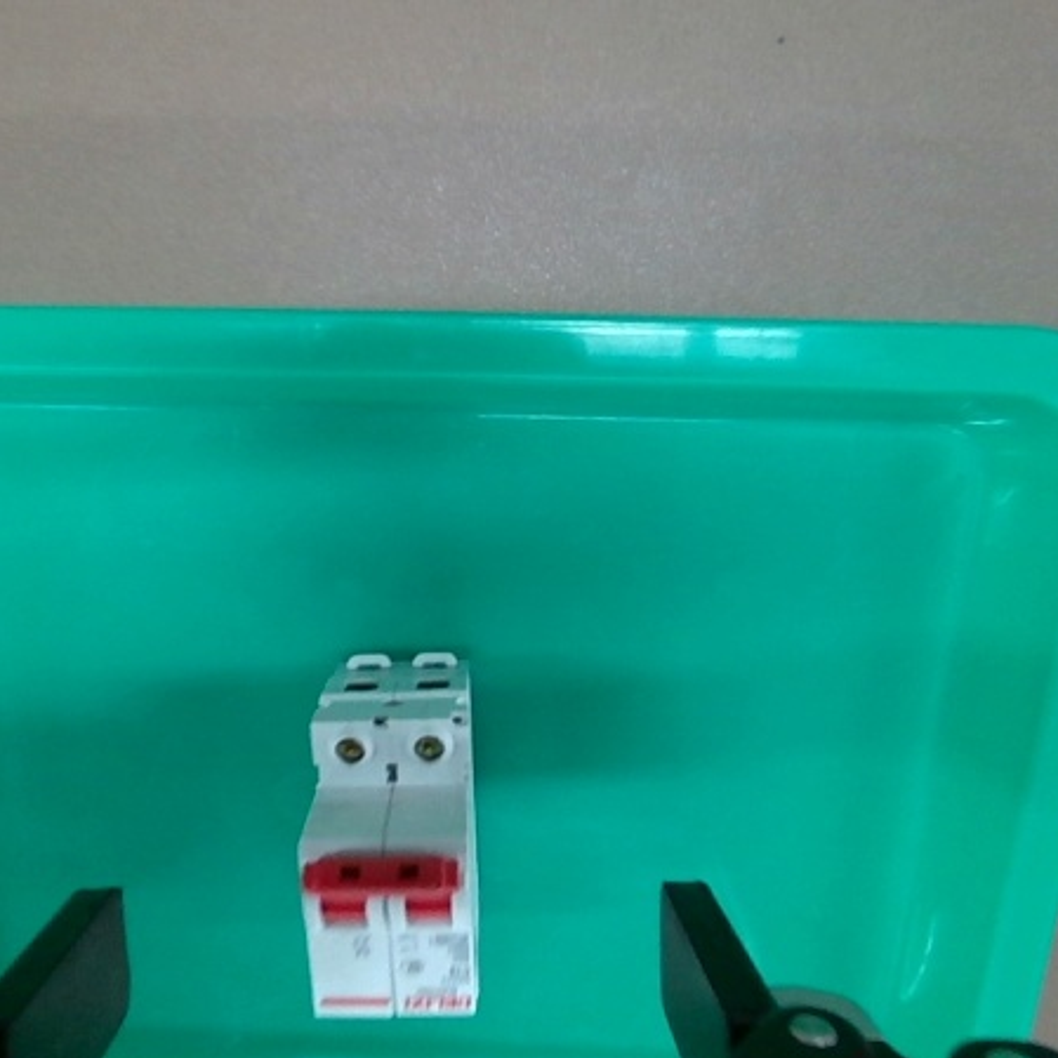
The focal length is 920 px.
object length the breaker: 3.4 in
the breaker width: 1.4 in
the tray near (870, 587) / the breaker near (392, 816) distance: 5.3 in
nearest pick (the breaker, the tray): the breaker
